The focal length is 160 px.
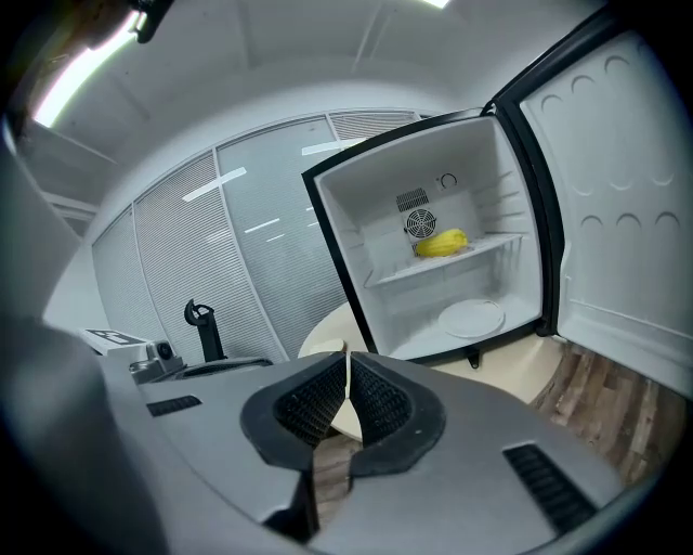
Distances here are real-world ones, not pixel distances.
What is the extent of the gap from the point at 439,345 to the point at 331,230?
32.5 cm

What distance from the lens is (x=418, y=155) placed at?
283 mm

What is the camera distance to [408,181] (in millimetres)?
409

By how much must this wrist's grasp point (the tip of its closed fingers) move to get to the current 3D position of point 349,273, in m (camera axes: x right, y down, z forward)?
(0.010, -0.054, 0.202)

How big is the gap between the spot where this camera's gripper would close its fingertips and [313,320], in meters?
1.269

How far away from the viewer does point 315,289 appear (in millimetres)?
1291

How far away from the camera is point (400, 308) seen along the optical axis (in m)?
0.480

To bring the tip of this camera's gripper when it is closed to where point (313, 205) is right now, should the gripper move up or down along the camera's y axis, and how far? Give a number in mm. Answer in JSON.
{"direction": "up", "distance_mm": 186}

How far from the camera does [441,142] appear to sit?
24.2cm

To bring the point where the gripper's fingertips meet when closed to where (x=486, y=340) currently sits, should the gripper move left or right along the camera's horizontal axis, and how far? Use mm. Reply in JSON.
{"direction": "right", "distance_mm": 294}

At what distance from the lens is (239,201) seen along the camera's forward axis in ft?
3.750

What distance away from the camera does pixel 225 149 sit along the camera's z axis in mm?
1072

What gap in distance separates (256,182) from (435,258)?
4.795 ft

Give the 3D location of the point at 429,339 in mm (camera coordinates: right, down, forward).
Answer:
(185, 148, 334)

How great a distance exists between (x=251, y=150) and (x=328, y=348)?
1682 millimetres

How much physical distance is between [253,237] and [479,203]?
54.39 inches

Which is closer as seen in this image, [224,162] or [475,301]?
[475,301]

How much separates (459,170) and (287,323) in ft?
4.574

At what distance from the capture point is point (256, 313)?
121.4 cm

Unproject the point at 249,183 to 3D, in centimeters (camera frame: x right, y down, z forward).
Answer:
(-82.2, -75.9, 114.8)

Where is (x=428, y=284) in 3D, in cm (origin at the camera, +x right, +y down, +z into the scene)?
(24.1, 3.1, 46.1)

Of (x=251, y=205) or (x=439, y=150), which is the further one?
(x=251, y=205)

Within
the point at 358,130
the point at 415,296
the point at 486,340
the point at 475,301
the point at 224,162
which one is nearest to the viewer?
the point at 486,340

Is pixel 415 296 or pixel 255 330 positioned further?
pixel 255 330

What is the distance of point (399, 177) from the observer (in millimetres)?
377

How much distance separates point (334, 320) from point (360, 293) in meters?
0.494

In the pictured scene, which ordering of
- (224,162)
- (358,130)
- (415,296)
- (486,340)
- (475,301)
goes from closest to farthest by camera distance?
(486,340) < (475,301) < (415,296) < (224,162) < (358,130)
